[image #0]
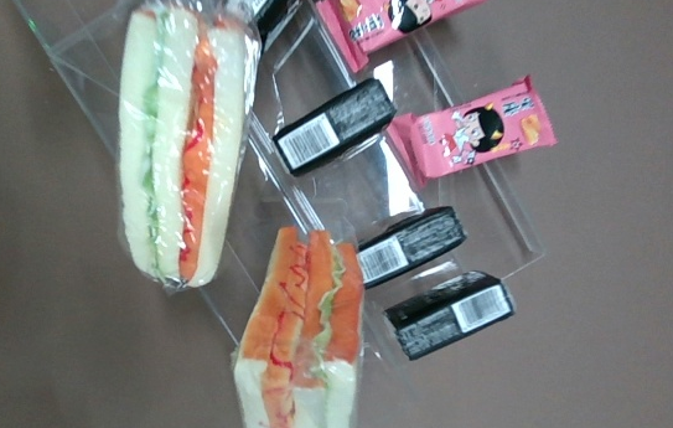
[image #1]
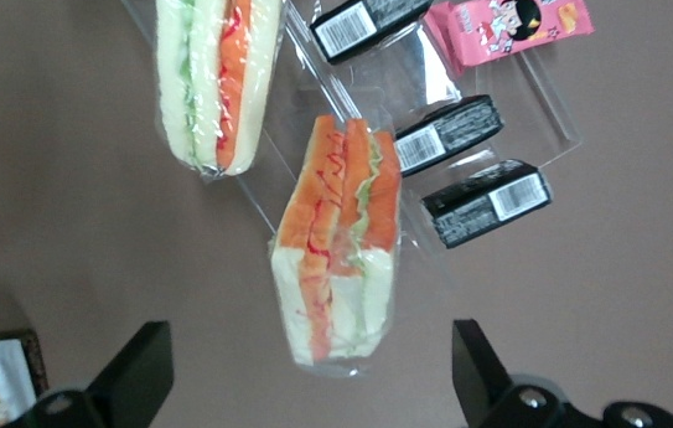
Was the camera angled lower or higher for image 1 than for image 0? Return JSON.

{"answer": "lower"}

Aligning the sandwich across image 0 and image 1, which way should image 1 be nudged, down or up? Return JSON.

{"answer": "down"}

